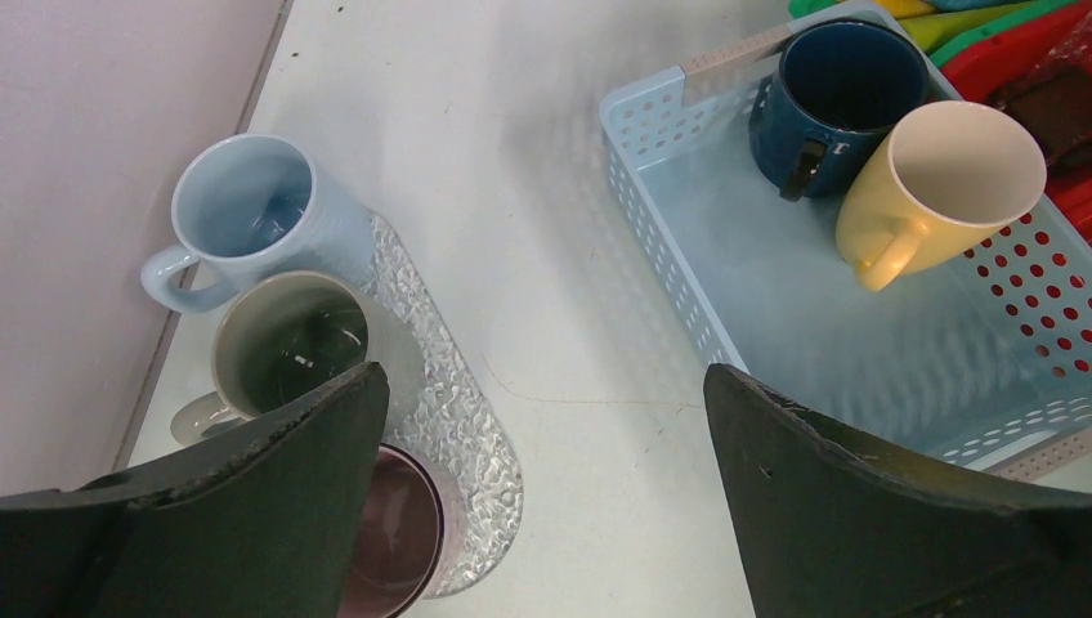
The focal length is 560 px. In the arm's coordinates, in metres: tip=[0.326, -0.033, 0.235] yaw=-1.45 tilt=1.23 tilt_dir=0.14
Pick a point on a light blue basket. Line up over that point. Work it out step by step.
Light blue basket: pixel (941, 361)
Spot straight below the gripper: (566, 460)
Gap right in the image ≈ 0.252 m
Gap up in the image ≈ 0.063 m
Image right, in the arm's axes = (cos(yaw), sin(yaw)) = (cos(-1.45), sin(-1.45)) = (0.121, -0.993)
Image up, in the arm's axes = (-sin(yaw), cos(yaw)) = (0.993, 0.121)
Move = gap right × image right + gap up × image up = 0.252 × (0.121, -0.993) + 0.063 × (0.993, 0.121) = (0.093, -0.243) m
Goal = tip + move = (0.326, -0.033) + (0.093, -0.243) = (0.419, -0.276) m
Length of the move = √(0.093² + (-0.243)²) = 0.260 m
Lined up to begin with (within 0.02 m)? 0.260 ≥ 0.02, so no
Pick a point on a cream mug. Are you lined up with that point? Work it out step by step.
Cream mug: pixel (949, 183)
Spot straight below the gripper: (566, 460)
Gap right in the image ≈ 0.236 m
Gap up in the image ≈ 0.155 m
Image right, in the arm's axes = (cos(yaw), sin(yaw)) = (cos(-1.45), sin(-1.45)) = (0.121, -0.993)
Image up, in the arm's axes = (-sin(yaw), cos(yaw)) = (0.993, 0.121)
Move = gap right × image right + gap up × image up = 0.236 × (0.121, -0.993) + 0.155 × (0.993, 0.121) = (0.182, -0.216) m
Goal = tip + move = (0.326, -0.033) + (0.182, -0.216) = (0.508, -0.249) m
Length of the move = √(0.182² + (-0.216)²) = 0.282 m
Lined up (within 0.02 m)? 0.282 ≥ 0.02, so no
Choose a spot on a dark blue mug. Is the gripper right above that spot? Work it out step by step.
Dark blue mug: pixel (847, 84)
Spot straight below the gripper: (566, 460)
Gap right in the image ≈ 0.203 m
Gap up in the image ≈ 0.249 m
Image right, in the arm's axes = (cos(yaw), sin(yaw)) = (cos(-1.45), sin(-1.45)) = (0.121, -0.993)
Image up, in the arm's axes = (-sin(yaw), cos(yaw)) = (0.993, 0.121)
Move = gap right × image right + gap up × image up = 0.203 × (0.121, -0.993) + 0.249 × (0.993, 0.121) = (0.272, -0.171) m
Goal = tip + move = (0.326, -0.033) + (0.272, -0.171) = (0.598, -0.204) m
Length of the move = √(0.272² + (-0.171)²) = 0.321 m
Lined up (within 0.02 m)? 0.321 ≥ 0.02, so no
